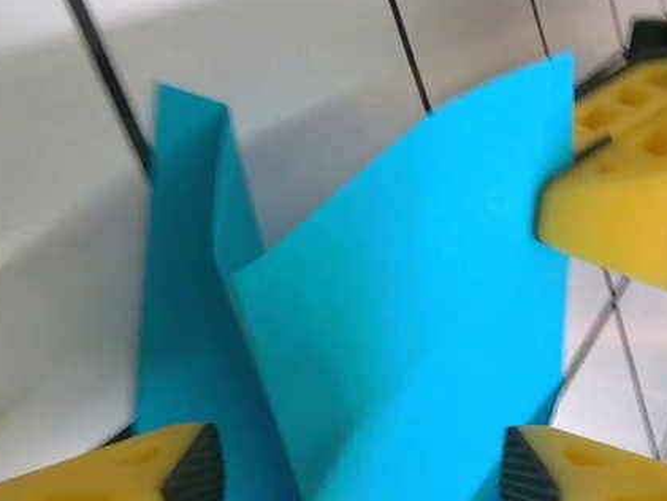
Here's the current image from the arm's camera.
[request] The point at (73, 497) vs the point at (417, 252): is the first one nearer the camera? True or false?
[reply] True.
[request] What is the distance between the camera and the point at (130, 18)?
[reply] Depth: 12.6 centimetres.
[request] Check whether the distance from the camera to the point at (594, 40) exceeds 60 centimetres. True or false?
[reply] False.
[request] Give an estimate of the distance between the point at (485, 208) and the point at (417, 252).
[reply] Around 2.1 centimetres.
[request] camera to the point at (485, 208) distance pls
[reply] I'd say 12.6 centimetres.
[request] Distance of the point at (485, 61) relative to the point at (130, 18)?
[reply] Around 14.1 centimetres.
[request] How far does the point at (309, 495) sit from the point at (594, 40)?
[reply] I get 28.0 centimetres.
